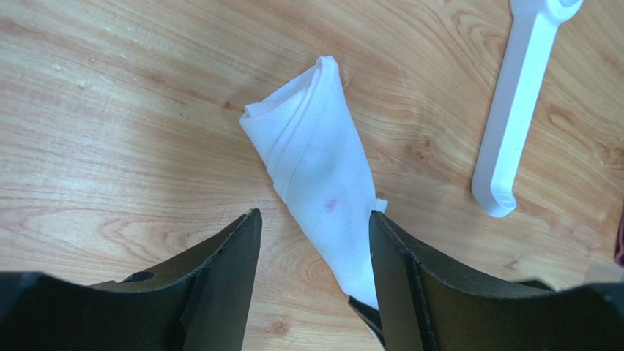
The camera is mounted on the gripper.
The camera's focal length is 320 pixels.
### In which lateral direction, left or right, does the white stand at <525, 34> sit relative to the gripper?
right

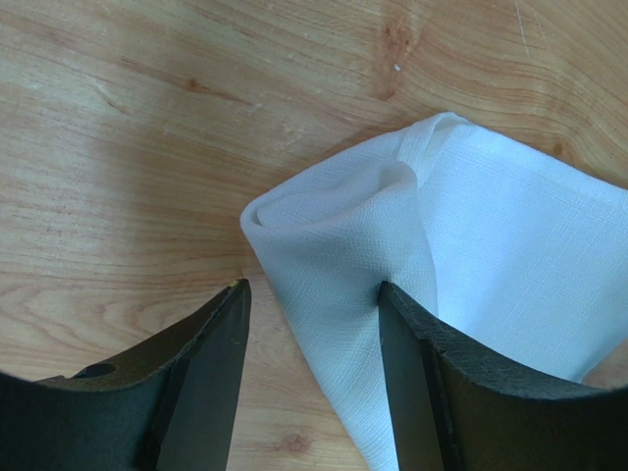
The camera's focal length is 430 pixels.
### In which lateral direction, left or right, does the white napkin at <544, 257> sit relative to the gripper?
right

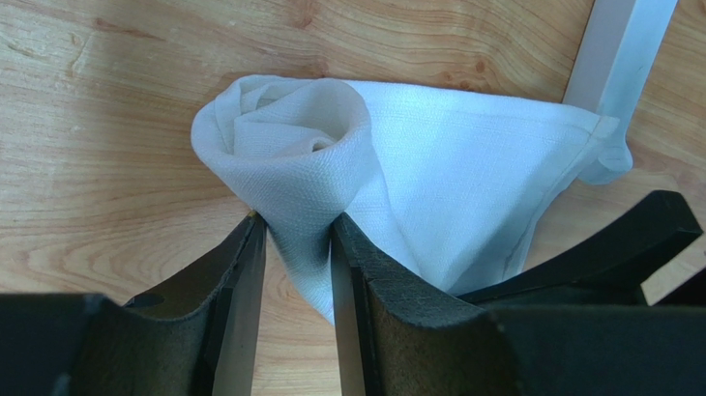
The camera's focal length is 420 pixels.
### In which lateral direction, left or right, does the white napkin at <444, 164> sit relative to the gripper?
right

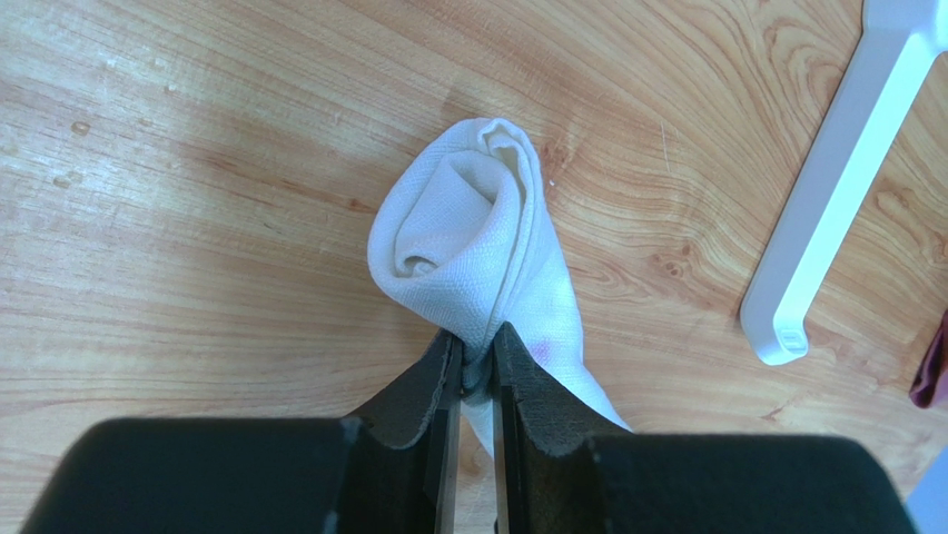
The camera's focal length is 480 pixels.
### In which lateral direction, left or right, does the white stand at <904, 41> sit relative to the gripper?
right

